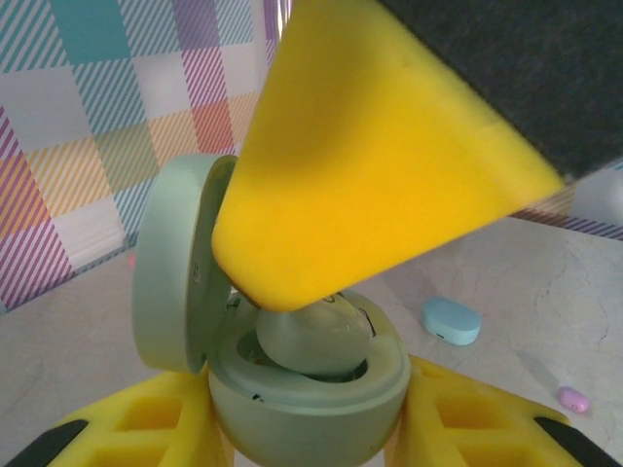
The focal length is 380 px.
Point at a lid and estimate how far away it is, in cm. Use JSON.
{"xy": [180, 287], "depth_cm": 5.3}
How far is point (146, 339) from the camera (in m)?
0.06
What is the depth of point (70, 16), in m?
0.46
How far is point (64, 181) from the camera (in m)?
0.50
